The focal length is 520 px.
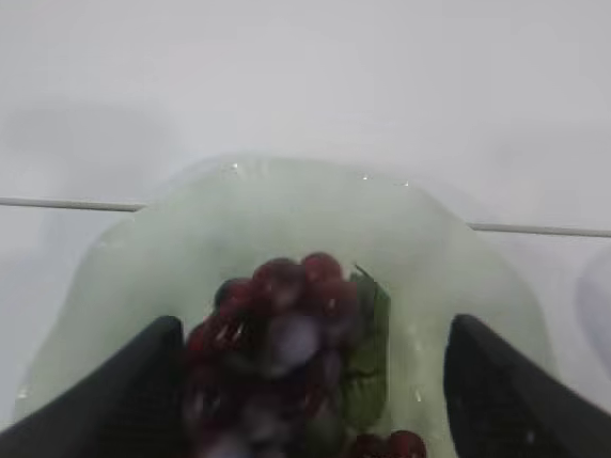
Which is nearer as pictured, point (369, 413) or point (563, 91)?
point (369, 413)

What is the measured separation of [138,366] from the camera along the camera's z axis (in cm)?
9.4

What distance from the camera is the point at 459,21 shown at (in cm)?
37.2

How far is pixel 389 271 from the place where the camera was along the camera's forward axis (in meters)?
0.268

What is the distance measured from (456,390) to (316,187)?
0.547 ft

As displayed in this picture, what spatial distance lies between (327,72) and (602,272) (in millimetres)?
206

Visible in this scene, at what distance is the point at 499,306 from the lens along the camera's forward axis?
9.59 inches

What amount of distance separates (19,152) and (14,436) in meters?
0.271

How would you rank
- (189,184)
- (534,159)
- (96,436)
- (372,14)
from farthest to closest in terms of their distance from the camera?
(372,14) → (534,159) → (189,184) → (96,436)

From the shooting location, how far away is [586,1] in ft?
1.282

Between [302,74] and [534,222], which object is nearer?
[534,222]

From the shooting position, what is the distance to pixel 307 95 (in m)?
0.336

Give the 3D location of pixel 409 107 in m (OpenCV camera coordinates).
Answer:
(0.067, -0.079, 0.339)

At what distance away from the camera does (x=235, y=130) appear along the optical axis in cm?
32.2

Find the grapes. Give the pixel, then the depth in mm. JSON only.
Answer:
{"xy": [284, 336], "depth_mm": 180}

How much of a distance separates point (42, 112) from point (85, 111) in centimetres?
2.5

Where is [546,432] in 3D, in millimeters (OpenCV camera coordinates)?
(34, 28, 75)

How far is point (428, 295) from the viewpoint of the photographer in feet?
0.863
